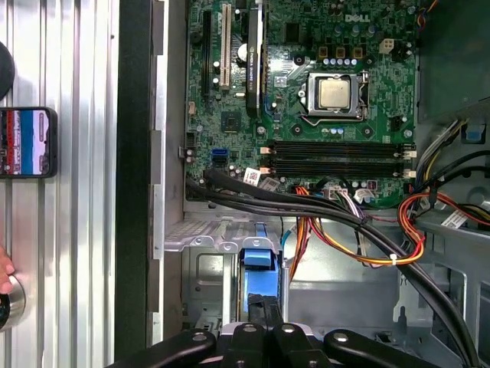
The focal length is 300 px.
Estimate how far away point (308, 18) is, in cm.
32.2
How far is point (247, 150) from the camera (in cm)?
32.4
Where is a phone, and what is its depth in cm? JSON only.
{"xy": [29, 132], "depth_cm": 33.5}
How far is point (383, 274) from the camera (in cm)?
34.0
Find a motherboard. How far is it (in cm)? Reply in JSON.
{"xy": [303, 84], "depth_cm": 32.2}
